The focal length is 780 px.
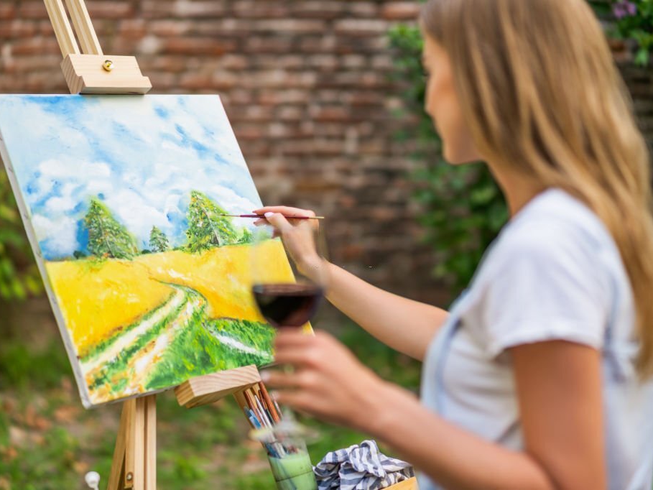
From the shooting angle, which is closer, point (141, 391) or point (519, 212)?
point (519, 212)

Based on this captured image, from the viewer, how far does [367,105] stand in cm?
404

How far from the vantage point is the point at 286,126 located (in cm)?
404

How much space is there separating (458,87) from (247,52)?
3050mm

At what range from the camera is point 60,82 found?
12.7 feet

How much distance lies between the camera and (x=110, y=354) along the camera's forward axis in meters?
1.56

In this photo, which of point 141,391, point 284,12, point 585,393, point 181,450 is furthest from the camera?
point 284,12

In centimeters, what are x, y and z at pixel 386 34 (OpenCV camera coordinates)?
(30, -105, 391)

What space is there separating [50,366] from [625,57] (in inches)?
125

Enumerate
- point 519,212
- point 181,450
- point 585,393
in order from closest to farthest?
point 585,393 < point 519,212 < point 181,450

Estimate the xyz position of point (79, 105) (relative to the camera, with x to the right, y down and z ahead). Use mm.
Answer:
(-573, -322, 1808)

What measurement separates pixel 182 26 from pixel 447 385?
3208 mm

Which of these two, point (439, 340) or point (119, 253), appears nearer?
point (439, 340)

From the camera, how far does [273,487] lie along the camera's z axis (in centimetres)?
299

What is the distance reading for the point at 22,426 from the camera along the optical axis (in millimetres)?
3366

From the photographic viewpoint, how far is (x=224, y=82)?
395cm

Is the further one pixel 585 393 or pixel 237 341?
pixel 237 341

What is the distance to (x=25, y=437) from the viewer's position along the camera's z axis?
3.28m

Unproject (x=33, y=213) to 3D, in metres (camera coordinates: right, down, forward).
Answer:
(-0.61, -0.07, 1.61)

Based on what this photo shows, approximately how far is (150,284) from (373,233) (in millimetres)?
2518

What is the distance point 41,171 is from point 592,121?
45.0 inches

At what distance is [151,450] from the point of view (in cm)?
162

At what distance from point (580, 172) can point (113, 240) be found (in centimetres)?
104
